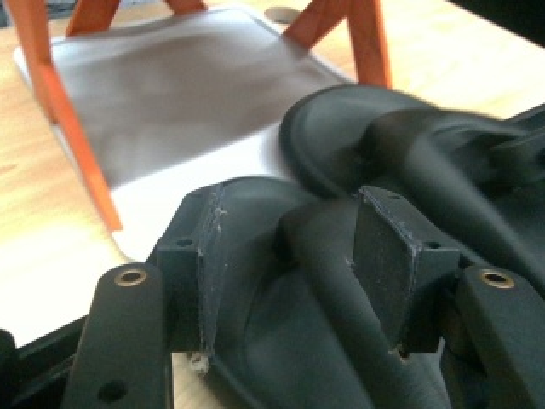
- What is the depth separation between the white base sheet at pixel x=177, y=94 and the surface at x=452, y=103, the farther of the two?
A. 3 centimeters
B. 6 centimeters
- B
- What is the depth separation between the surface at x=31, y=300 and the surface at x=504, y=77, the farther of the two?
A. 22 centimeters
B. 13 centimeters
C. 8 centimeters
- A
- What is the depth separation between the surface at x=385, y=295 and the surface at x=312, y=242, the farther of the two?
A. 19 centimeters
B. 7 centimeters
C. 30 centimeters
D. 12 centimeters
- B
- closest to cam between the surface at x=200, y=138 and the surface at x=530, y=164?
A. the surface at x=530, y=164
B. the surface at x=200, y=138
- A
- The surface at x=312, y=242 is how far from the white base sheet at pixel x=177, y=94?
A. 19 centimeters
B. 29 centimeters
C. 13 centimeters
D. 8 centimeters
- A
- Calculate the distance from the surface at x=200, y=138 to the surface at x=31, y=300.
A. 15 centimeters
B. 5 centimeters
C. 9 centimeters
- A
